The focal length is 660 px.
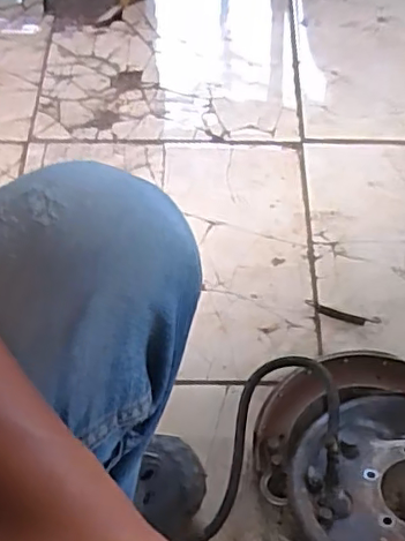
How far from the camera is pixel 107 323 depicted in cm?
32.8

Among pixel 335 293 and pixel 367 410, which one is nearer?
pixel 367 410

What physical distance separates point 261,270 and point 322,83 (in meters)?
0.372

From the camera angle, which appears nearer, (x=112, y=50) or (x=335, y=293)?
(x=335, y=293)

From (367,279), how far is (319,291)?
0.066 metres

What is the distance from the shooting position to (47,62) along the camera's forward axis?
110.7 cm

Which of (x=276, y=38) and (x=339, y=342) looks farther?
(x=276, y=38)

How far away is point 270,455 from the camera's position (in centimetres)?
68.5

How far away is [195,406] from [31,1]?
31.36 inches

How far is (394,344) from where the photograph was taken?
80.1 centimetres

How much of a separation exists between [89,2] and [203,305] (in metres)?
0.621

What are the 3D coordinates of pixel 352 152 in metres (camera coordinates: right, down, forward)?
(0.222, -0.168, 1.003)

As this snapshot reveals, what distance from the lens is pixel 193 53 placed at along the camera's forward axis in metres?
1.128

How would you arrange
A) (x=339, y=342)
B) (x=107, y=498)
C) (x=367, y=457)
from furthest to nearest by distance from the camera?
(x=339, y=342) > (x=367, y=457) > (x=107, y=498)

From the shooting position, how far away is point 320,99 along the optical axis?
1.075 meters

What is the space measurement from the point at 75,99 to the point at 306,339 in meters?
0.537

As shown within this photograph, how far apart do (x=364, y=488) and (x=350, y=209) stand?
1.377ft

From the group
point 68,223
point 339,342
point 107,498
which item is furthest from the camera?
point 339,342

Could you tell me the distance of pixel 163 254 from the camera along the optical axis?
33.9 cm

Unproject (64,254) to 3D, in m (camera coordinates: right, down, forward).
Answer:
(-0.066, -0.006, 0.324)

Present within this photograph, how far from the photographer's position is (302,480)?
0.643 m

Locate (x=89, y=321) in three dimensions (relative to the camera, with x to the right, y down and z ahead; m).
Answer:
(-0.056, 0.026, 0.327)

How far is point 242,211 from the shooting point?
94.7cm
